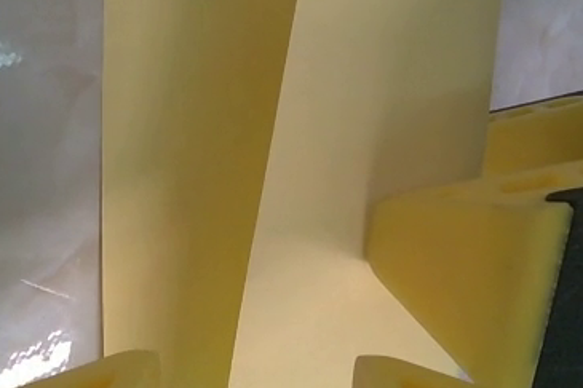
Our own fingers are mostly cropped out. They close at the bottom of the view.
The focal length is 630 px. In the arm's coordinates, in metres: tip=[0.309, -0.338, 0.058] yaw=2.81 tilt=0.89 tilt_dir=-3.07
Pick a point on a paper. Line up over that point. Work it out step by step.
Paper: pixel (385, 88)
Spot straight below the gripper: (95, 309)
Gap right in the image ≈ 0.044 m
Gap up in the image ≈ 0.042 m
Image right, in the arm's axes = (cos(yaw), sin(yaw)) = (cos(2.81), sin(2.81)) = (-0.946, 0.326)
Image up, in the arm's axes = (-sin(yaw), cos(yaw)) = (-0.326, -0.946)
Move = gap right * image right + gap up * image up = 0.044 * (-0.946, 0.326) + 0.042 * (-0.326, -0.946) = (-0.055, -0.025) m
New position = tip + move = (0.309, -0.338) + (-0.055, -0.025) = (0.254, -0.363) m
Length of the move = sqrt((-0.055)^2 + (-0.025)^2) = 0.060 m
Lined up to begin with (within 0.02 m)? 0.060 >= 0.02, so no
